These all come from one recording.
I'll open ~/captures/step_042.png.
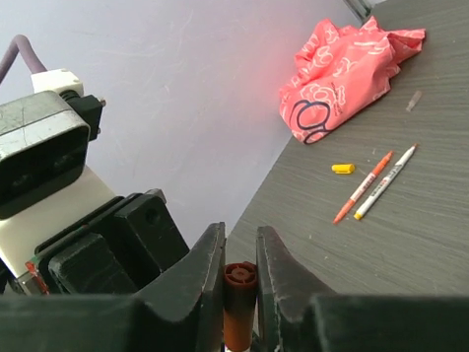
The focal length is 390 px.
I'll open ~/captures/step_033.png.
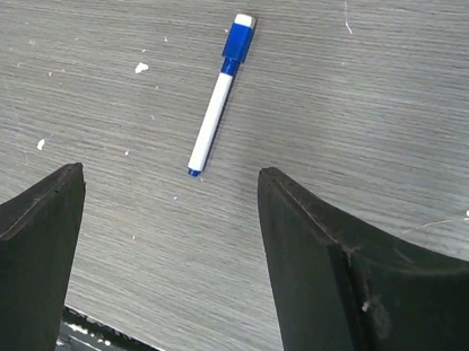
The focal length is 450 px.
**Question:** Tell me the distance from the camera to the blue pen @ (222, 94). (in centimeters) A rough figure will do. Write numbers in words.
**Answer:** twenty-nine centimetres

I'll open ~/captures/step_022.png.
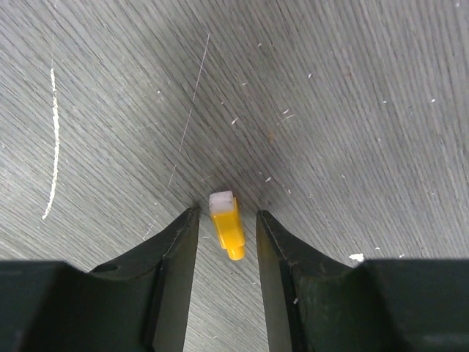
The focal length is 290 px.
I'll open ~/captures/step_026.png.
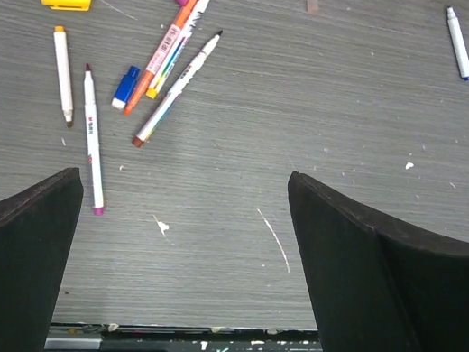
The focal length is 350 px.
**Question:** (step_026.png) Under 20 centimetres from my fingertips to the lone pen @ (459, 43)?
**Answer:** no

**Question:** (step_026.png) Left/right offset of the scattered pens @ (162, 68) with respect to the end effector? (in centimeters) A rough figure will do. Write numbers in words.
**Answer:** left two centimetres

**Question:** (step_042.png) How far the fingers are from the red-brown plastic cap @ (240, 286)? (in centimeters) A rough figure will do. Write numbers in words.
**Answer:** four centimetres

